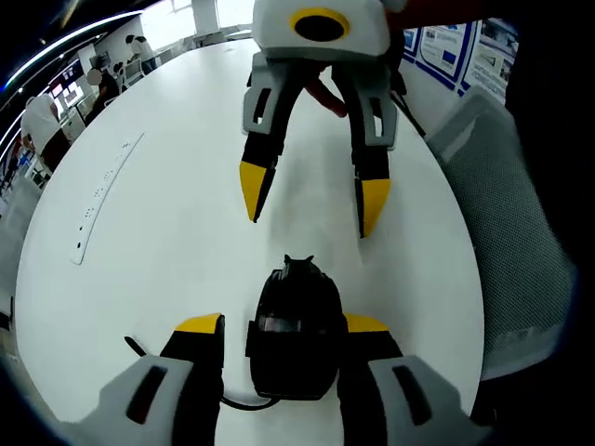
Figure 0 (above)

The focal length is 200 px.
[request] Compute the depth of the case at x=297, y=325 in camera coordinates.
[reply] Roughly 7.4 centimeters.
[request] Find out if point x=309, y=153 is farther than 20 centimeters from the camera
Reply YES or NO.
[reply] YES
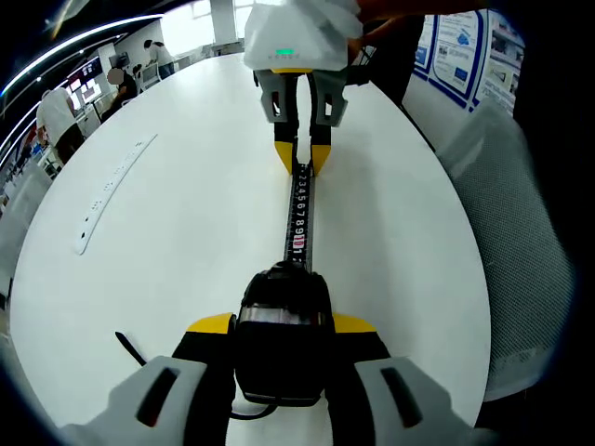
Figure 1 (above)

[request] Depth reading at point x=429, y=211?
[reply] 21.2 centimeters or so.
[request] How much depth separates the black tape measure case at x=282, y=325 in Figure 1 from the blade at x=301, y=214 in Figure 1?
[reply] The blade at x=301, y=214 in Figure 1 is farther by 12.3 centimeters.
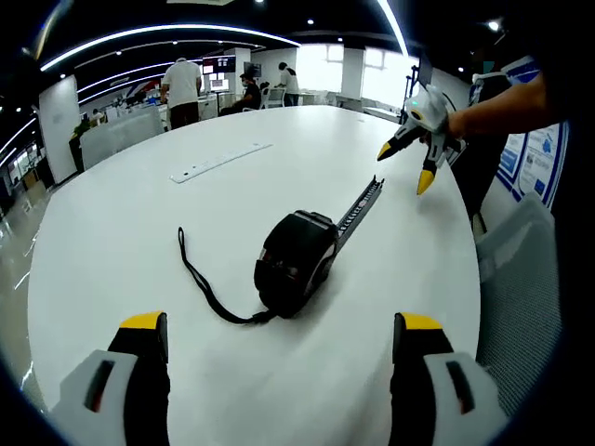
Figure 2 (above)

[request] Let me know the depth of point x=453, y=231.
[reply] About 29.3 centimeters from the camera.
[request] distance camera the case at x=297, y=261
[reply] Its depth is about 13.8 centimeters.
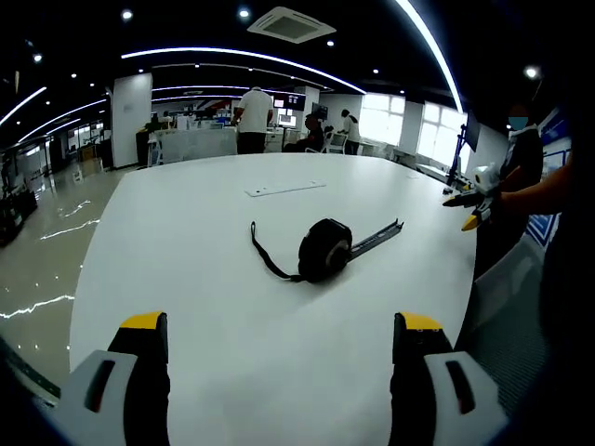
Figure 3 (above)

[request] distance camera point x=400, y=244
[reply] Its depth is about 40.8 centimeters.
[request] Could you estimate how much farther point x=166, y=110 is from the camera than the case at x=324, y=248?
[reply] Looks like 450.7 centimeters.
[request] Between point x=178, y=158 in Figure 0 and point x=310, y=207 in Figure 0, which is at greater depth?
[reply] Point x=178, y=158 in Figure 0 sits farther back.
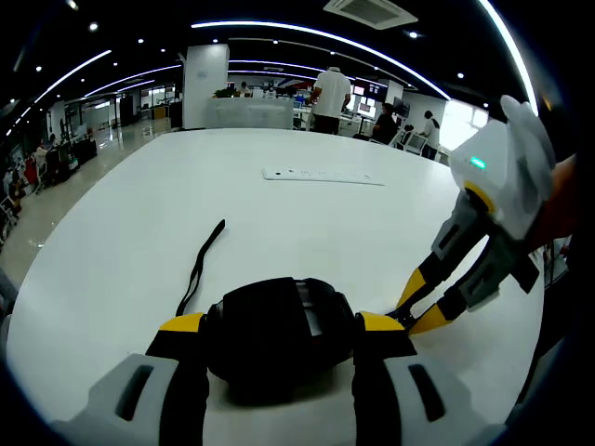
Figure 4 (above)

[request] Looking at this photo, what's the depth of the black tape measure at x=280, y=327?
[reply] It's roughly 7.8 centimeters from the lens.
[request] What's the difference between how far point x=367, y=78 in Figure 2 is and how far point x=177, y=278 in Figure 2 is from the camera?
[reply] About 393.2 centimeters.
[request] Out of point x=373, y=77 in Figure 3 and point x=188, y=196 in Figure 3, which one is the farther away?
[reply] Point x=373, y=77 in Figure 3 sits farther back.
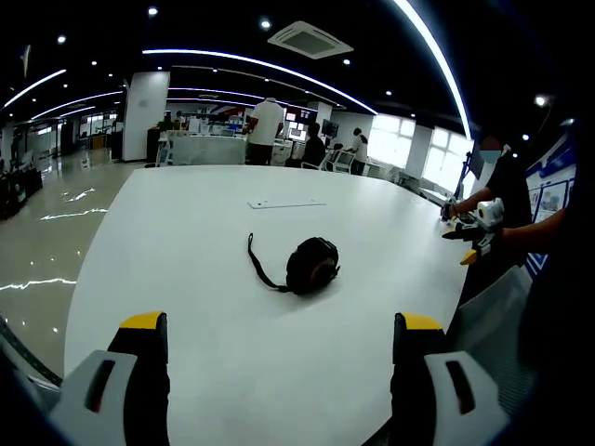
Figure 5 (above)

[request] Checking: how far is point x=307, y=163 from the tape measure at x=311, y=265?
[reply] I get 323.3 centimeters.
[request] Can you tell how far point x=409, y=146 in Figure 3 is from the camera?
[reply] Looks like 480.5 centimeters.
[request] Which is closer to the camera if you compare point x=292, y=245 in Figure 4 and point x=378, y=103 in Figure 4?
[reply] It looks like point x=292, y=245 in Figure 4 is nearer.
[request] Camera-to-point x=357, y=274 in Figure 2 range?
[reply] 21.7 centimeters from the camera.
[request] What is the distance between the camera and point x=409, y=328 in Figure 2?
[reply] Close to 8.1 centimeters.
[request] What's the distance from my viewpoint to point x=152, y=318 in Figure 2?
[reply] It's roughly 8.1 centimeters from the lens.
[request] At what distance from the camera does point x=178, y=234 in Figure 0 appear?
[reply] Depth: 19.3 centimeters.
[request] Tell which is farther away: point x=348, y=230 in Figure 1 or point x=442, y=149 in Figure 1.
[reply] Point x=442, y=149 in Figure 1 is more distant.
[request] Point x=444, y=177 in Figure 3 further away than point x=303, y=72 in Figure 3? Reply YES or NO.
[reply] NO
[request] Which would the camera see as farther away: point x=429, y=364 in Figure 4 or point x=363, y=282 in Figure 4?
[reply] point x=363, y=282 in Figure 4
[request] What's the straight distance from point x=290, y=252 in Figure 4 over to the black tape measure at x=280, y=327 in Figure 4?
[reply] Best guess: 14.9 centimeters.
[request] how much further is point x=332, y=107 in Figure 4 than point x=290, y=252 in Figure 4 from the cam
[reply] Looks like 217.3 centimeters.
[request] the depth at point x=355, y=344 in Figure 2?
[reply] It's roughly 15.4 centimeters from the lens.
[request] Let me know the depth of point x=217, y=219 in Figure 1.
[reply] Point x=217, y=219 in Figure 1 sits about 20.3 centimeters away.
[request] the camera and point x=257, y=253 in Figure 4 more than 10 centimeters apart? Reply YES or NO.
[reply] YES
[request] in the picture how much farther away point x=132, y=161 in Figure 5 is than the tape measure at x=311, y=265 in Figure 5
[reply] About 356.1 centimeters further away.
